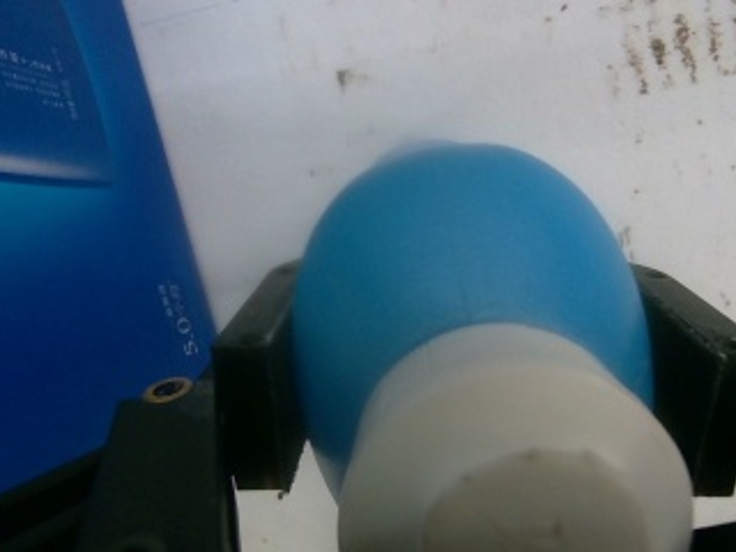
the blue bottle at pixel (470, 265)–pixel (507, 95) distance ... 16.1 cm
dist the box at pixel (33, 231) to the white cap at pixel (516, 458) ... 15.0 cm
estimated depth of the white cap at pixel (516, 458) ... 5.0 cm
